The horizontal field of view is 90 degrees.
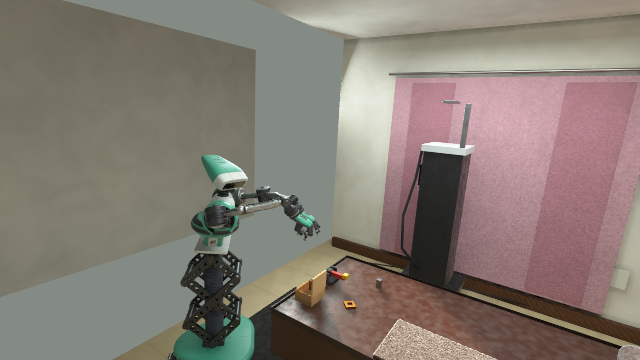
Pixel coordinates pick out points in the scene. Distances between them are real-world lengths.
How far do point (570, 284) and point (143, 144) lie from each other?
4.690m

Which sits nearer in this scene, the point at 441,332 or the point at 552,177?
the point at 441,332

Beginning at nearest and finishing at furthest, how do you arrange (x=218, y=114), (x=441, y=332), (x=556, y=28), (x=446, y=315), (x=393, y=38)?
1. (x=441, y=332)
2. (x=446, y=315)
3. (x=556, y=28)
4. (x=393, y=38)
5. (x=218, y=114)

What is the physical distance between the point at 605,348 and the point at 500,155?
1.871 m

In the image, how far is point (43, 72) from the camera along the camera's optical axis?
2923mm

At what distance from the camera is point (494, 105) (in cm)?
307.6

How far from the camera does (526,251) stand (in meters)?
3.105

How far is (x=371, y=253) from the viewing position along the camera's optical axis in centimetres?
409.2

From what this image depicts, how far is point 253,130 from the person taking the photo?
5198 mm

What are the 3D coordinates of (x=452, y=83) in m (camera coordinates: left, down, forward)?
(-1.352, -0.985, 3.252)

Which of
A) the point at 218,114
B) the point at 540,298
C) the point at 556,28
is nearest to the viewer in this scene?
the point at 556,28

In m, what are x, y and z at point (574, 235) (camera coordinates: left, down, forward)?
(-2.292, 0.500, 2.870)

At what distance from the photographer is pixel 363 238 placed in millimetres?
4195

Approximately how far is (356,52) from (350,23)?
0.681 metres

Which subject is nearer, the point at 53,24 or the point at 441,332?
the point at 441,332

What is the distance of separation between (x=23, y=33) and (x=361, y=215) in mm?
3833

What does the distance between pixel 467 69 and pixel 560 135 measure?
1.045 m

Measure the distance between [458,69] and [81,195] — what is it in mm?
4124

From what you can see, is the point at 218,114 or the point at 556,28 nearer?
the point at 556,28

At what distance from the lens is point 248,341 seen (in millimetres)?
2156

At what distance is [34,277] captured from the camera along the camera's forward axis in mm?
3115

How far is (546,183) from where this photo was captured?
2.931m

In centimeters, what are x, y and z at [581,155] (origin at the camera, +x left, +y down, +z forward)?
(-226.6, -21.2, 276.1)
